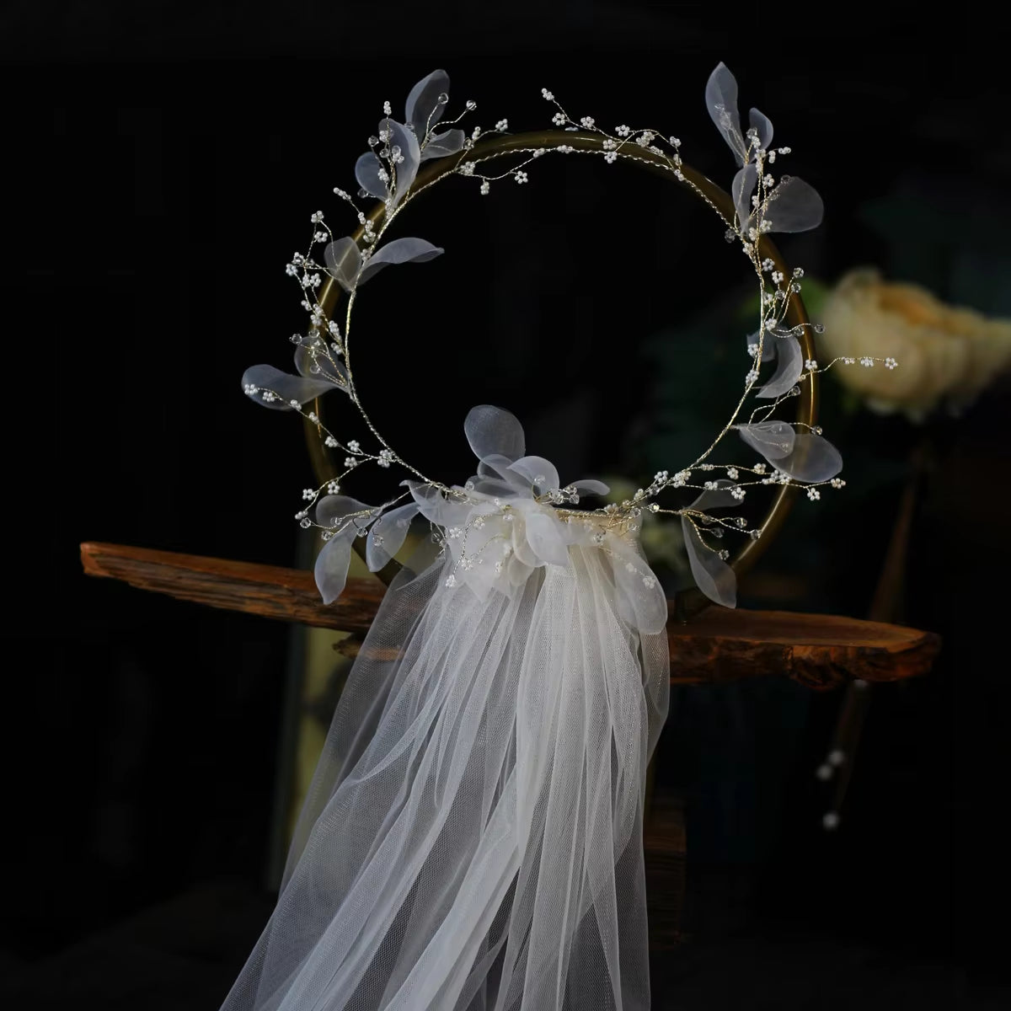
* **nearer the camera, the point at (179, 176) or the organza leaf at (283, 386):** organza leaf at (283, 386)
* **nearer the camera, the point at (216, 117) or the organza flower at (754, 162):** organza flower at (754, 162)
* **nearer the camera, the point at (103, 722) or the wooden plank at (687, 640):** wooden plank at (687, 640)
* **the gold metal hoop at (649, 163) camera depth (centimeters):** 72.4
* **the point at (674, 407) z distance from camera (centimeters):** 82.8
